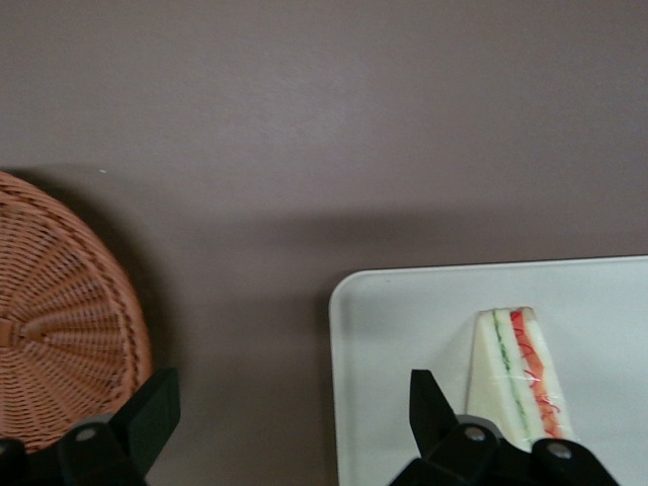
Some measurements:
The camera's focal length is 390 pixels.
**To reach the sandwich, how far do I go left or right, up or down, forward or back?
A: 16 centimeters to the right, 7 centimeters up, 14 centimeters forward
B: 16 centimeters to the right, 7 centimeters down, 14 centimeters forward
C: 16 centimeters to the left, 7 centimeters down, 14 centimeters forward
D: 16 centimeters to the left, 7 centimeters up, 14 centimeters forward**
B: 16 centimeters to the right, 7 centimeters down, 14 centimeters forward

**Give the lateral move that would center the gripper on the cream tray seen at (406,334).
A: 9 centimeters to the left
B: 9 centimeters to the right**
B: 9 centimeters to the right

**How far forward until the jaws are level with the reddish-brown wicker basket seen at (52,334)?
A: 33 centimeters
B: 64 centimeters
C: 17 centimeters**
C: 17 centimeters

**what's the side-to-side gap from the fingers to the reddish-brown wicker basket
A: 22 centimeters to the right
B: 22 centimeters to the left**
B: 22 centimeters to the left

